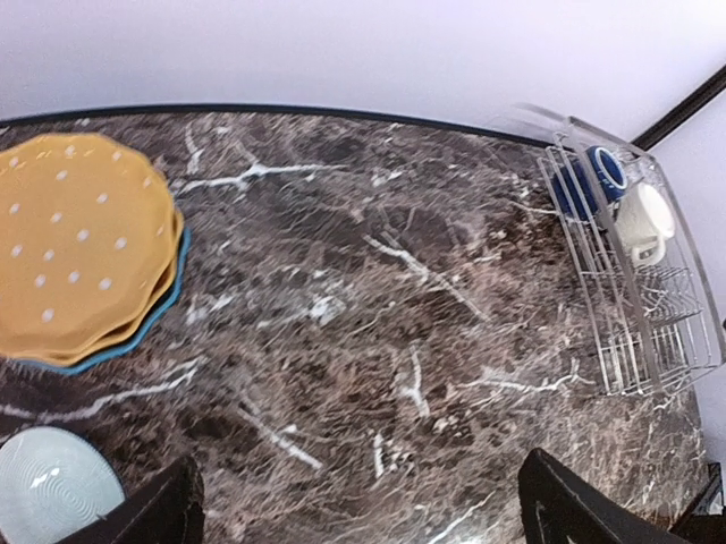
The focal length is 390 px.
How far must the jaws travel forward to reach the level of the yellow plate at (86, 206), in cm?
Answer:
Roughly 19.1cm.
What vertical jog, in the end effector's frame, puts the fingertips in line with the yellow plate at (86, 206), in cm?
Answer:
You'd move 3.1cm up.
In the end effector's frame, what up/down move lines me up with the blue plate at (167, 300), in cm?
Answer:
Shift 3.8cm down.
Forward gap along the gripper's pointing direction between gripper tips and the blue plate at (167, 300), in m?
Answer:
0.168m along the approach axis.
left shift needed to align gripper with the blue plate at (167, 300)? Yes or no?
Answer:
yes
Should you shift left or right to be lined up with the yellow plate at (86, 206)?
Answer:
Easy: left.
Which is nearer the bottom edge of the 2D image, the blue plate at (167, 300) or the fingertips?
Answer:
The fingertips are closer to the bottom edge than the blue plate at (167, 300).
